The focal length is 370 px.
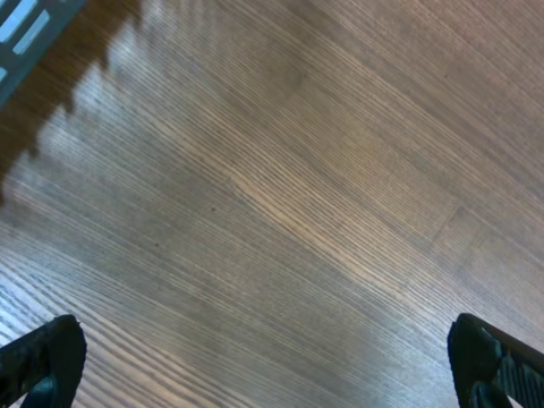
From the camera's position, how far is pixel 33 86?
0.234 meters

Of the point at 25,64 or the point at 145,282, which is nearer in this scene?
the point at 25,64

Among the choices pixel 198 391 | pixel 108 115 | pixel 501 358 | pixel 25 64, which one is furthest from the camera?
pixel 198 391

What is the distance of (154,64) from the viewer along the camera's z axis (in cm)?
24.8

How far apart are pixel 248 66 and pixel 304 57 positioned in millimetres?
42

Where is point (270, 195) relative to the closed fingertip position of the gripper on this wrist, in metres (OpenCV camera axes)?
(0.001, -0.040, 0.173)

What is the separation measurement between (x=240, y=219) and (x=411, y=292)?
0.151m

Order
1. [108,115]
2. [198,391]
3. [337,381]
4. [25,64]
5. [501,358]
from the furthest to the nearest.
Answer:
[337,381], [198,391], [108,115], [25,64], [501,358]

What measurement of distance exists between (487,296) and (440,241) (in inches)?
2.66

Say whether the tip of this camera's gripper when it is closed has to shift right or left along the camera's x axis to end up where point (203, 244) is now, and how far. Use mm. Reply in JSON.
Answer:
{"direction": "left", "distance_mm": 47}

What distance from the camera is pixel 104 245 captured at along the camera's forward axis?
0.811 feet

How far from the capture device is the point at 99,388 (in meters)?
0.251

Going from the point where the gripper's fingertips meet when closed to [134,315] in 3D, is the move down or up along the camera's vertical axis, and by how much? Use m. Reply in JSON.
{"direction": "down", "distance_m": 0.044}

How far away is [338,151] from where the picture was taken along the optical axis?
278mm

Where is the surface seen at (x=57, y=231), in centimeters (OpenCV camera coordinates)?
(-14.2, 1.8, 24.1)

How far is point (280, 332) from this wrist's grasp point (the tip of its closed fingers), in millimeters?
191

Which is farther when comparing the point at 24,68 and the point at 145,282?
the point at 145,282

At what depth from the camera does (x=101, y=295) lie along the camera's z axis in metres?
0.248

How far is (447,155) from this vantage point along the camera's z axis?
0.974 feet

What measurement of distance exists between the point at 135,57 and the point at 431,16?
0.226 metres

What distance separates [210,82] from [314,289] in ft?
0.555

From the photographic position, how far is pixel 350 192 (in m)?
0.281

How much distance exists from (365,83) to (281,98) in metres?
0.067

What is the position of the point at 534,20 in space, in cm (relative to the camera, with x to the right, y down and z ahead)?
(22.0, -15.4, 30.8)

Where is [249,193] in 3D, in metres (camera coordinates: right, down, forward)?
(-0.016, -0.008, 0.266)

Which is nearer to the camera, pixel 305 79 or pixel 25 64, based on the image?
pixel 25 64

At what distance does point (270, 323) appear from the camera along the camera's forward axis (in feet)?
0.896
